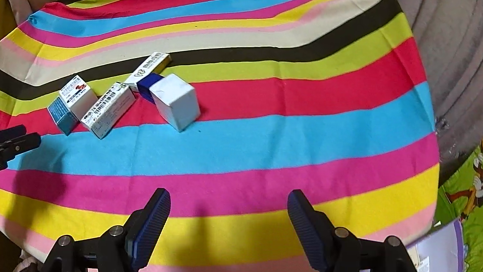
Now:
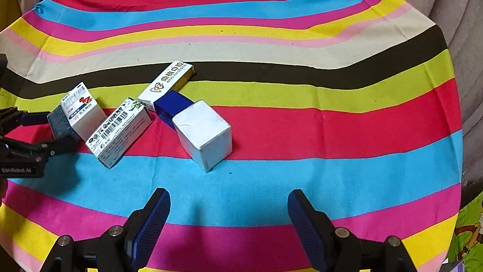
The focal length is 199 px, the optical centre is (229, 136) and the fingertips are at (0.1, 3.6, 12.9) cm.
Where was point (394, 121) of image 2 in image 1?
[356, 82]
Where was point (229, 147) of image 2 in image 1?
[198, 109]
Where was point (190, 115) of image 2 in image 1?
[163, 83]
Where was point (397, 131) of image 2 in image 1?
[359, 91]
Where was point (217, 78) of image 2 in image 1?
[190, 63]
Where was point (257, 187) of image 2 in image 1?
[223, 140]
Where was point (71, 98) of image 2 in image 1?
[68, 88]
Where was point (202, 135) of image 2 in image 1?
[171, 95]
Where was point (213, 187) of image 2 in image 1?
[185, 143]
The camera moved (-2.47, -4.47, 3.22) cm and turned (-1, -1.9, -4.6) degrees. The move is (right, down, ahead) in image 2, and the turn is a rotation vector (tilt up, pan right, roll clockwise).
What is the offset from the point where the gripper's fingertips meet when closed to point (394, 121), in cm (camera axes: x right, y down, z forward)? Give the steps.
In image 1: (356, 82)
Lens distortion: too large to triangulate
Estimated depth ≈ 19.5 cm
Right of the camera ≈ 22.0 cm
Down from the camera ≈ -2.0 cm
From the fingertips = (right, down, depth) - fingertips = (22.0, -2.0, 19.5) - (0.1, 3.6, 12.9) = (21.9, -5.6, 6.6) cm
Would the fingertips close on that exact spot? no
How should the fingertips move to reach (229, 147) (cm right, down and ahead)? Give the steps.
In image 1: (198, 109)
Lens distortion: small
Corrected for the turn = (198, 109) rotated by (1, 1.9, 4.6) degrees = (207, 103)
Parallax in y = 103 - 147 = -44 px
Pixels from centre = 103 - 136 = -33 px
Depth = (focal length · move down - pixels from centre · move ahead) / parallax = (199 · (-4.47) - (-33) · 3.22) / (-44) = (-889.53 - (-106.26)) / (-44) = -783.27 / (-44) = 17.8 cm
Right of the camera = (x - centre x) · depth / focal length = (229 - 229) · 17.8 / 199 = 0.0 cm
Down from the camera = (y - centre y) · depth / focal length = (147 - 136) · 17.8 / 199 = 1.0 cm
From the fingertips = (right, down, depth) - fingertips = (0.0, 1.0, 17.8) - (0.1, 3.6, 12.9) = (-0.1, -2.6, 4.9) cm
Would the fingertips close on that exact spot? no
